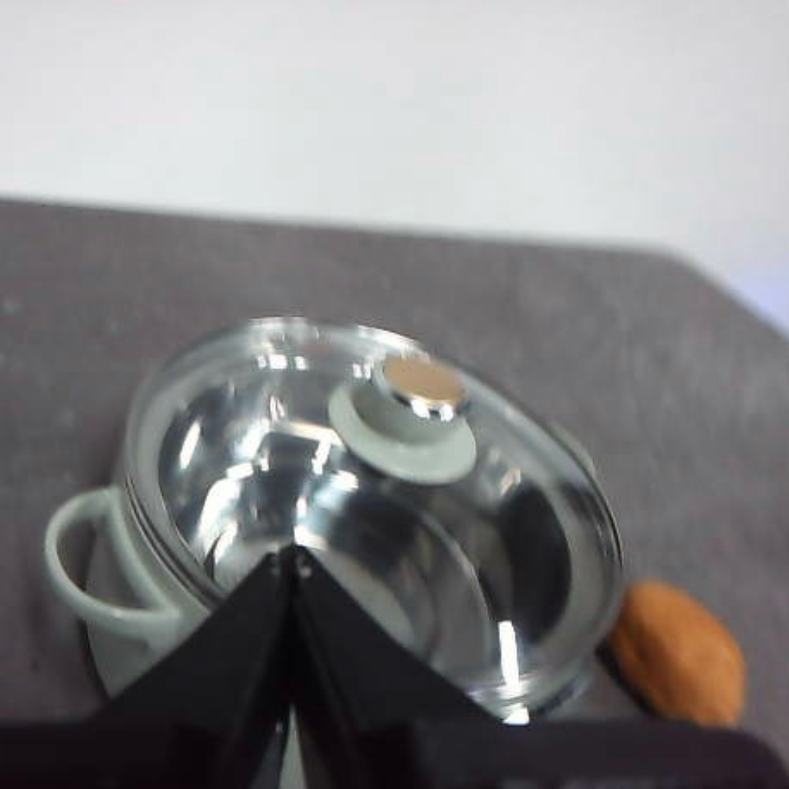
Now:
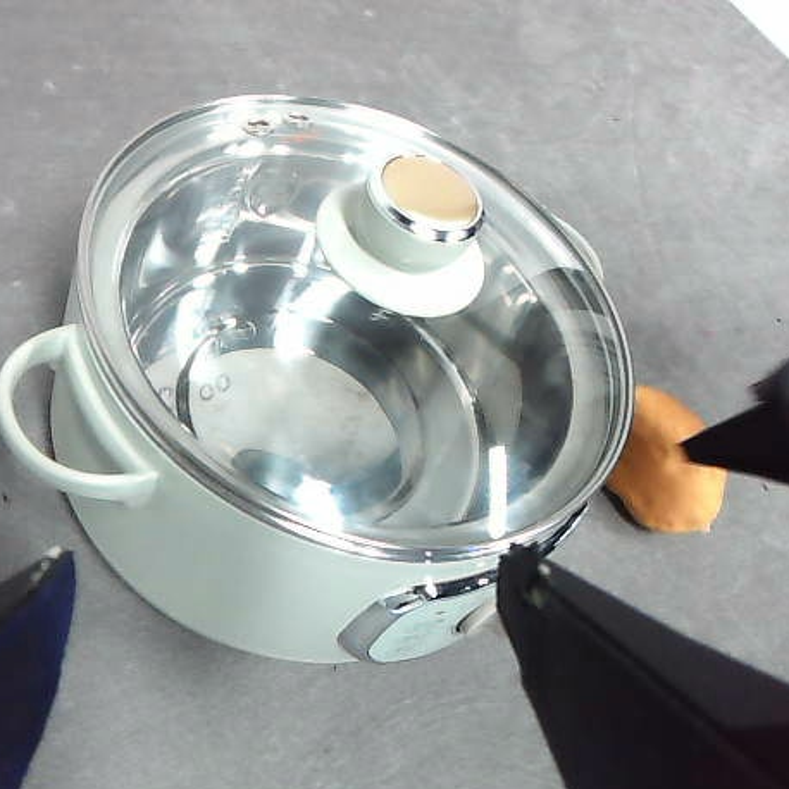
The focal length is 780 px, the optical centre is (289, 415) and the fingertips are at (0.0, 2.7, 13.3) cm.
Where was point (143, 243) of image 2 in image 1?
[182, 432]
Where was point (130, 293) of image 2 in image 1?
[168, 471]
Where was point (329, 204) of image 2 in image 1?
[341, 394]
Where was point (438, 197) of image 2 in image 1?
[431, 383]
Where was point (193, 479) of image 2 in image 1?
[212, 613]
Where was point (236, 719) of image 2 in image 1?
out of view
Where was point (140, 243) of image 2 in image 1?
[179, 432]
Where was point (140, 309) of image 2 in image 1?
[175, 488]
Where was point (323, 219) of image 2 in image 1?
[335, 407]
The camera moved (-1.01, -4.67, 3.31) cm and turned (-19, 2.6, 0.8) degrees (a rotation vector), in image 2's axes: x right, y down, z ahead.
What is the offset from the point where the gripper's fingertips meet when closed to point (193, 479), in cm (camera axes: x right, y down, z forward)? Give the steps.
In image 1: (212, 613)
Lens distortion: small
Corrected for the turn = (212, 613) rotated by (19, -2.6, -0.8) degrees = (179, 352)
Disparity in y = 352 − 479 = -127 px
Pixels from centre = 352 − 415 = -63 px
Depth = (focal length × move down − pixels from centre × move ahead) ÷ disparity = (780 × (-4.67) − (-63) × 3.31) ÷ (-127) = (-3642.6 − (-208.53)) ÷ (-127) = -3434.07 ÷ (-127) = 27.0 cm
Right of the camera = (x − centre x) × depth ÷ focal length = (193 − 289) × 27.0 ÷ 780 = -3.3 cm
Down from the camera = (y − centre y) × depth ÷ focal length = (479 − 415) × 27.0 ÷ 780 = 2.2 cm
From the fingertips = (right, down, depth) − fingertips = (-3.3, 2.2, 27.0) − (0.0, 2.7, 13.3) = (-3.3, -0.5, 13.7) cm
Is that point where the fingertips would close? no
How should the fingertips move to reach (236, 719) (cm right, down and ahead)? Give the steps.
In image 1: out of view, so can't triangulate
Depth by eye ≈ 35.7 cm
Right of the camera = (x − centre x) × depth ÷ focal length = (236 − 289) × 35.7 ÷ 780 = -2.4 cm
Down from the camera = (y − centre y) × depth ÷ focal length = (719 − 415) × 35.7 ÷ 780 = 13.9 cm
From the fingertips = (right, down, depth) − fingertips = (-2.4, 13.9, 35.7) − (0.0, 2.7, 13.3) = (-2.4, 11.2, 22.4) cm
Is that point where the fingertips would close? no
